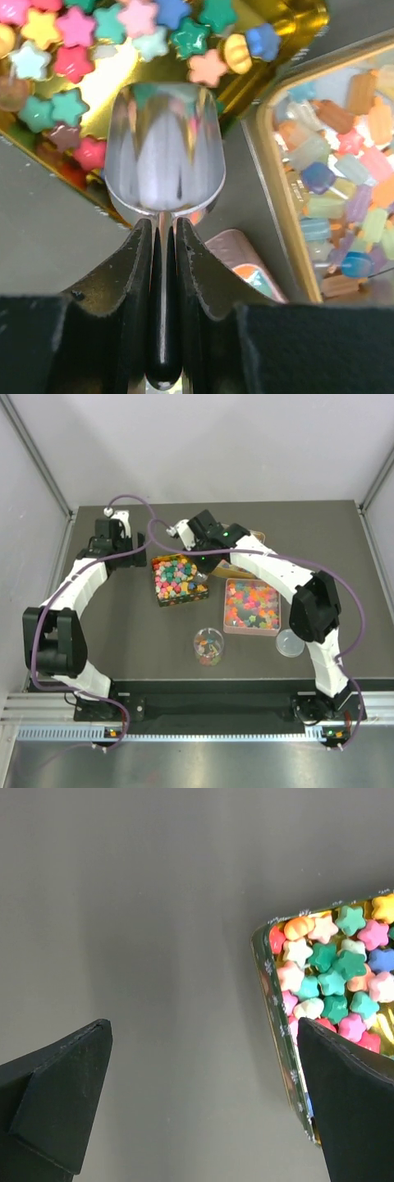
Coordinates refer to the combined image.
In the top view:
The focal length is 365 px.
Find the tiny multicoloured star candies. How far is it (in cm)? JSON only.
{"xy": [76, 27], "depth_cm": 21.7}
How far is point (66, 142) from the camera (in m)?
0.240
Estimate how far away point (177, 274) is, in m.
0.103
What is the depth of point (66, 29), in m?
0.217
